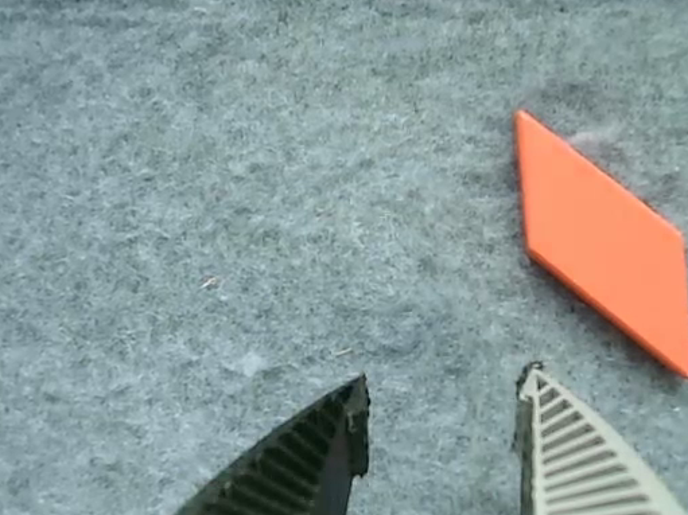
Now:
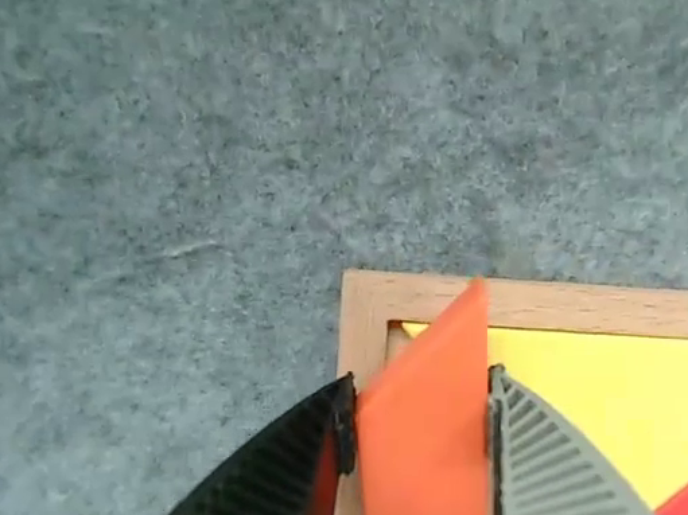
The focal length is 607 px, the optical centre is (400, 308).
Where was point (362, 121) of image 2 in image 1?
out of view
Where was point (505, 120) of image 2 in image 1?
out of view
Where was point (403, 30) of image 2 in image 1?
out of view
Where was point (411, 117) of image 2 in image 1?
out of view
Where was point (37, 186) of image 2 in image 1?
out of view
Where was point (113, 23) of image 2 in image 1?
out of view
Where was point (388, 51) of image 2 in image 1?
out of view
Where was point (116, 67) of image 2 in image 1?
out of view
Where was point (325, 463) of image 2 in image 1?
on the gripper
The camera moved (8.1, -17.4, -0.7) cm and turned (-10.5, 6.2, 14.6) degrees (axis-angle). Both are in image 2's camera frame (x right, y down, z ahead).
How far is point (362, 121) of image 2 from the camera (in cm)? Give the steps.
Same point in image 1: out of view, so can't triangulate
Depth ≈ 13.2 cm
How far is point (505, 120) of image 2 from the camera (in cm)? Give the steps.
Same point in image 1: out of view, so can't triangulate
Depth ≈ 13.2 cm
